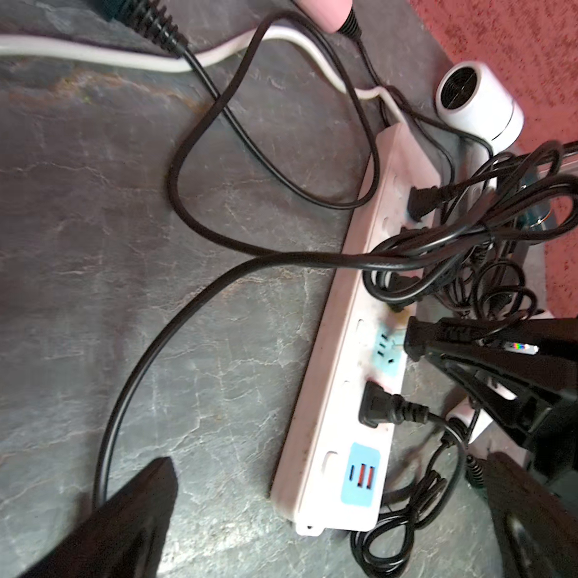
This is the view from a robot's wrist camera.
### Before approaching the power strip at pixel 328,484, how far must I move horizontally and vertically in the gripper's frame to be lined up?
Left 0.001 meters, then down 0.102 meters.

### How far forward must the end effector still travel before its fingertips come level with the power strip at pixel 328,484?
Approx. 0.063 meters.

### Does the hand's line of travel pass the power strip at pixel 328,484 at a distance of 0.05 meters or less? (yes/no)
No

